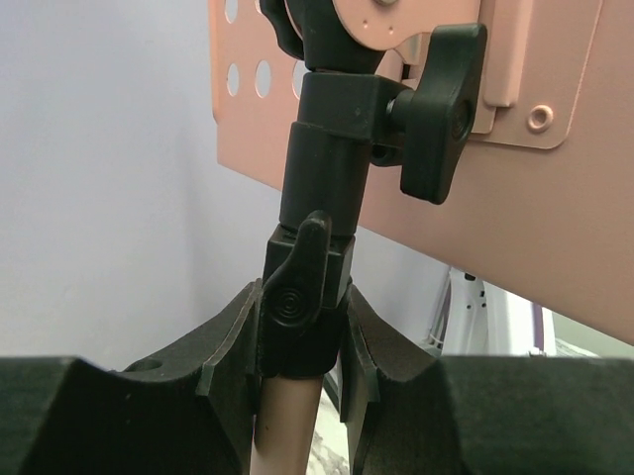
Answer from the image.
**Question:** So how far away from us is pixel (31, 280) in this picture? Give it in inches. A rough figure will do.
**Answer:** 21 in

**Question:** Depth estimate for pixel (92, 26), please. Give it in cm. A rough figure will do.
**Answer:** 45 cm

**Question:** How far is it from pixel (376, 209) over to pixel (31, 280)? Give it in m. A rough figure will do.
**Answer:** 0.57 m

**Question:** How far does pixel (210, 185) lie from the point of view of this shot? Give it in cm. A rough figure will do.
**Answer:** 58 cm

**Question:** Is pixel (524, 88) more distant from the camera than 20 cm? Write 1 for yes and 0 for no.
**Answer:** 0

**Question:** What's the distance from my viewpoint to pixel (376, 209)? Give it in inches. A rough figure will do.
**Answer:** 6 in

